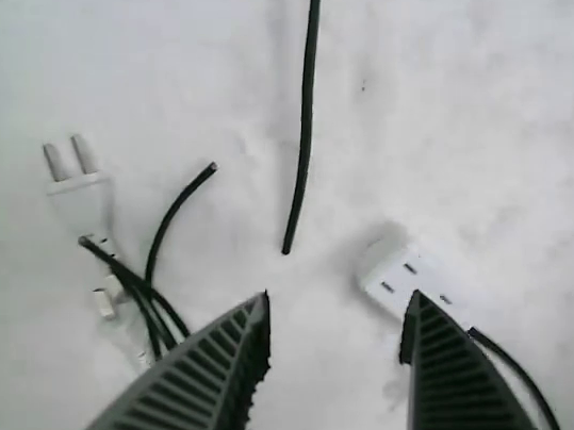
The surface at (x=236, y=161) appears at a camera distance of 19.9 cm.
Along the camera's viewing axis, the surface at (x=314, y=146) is 19.5 cm out.
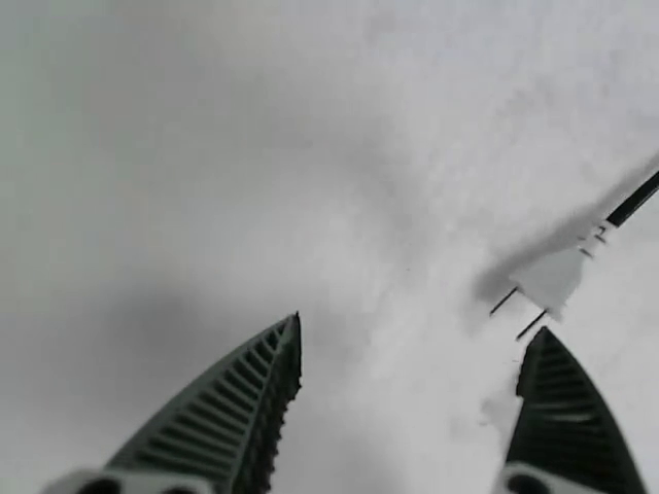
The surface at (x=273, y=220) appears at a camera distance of 17.5 cm.
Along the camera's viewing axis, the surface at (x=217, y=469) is 8.1 cm out.
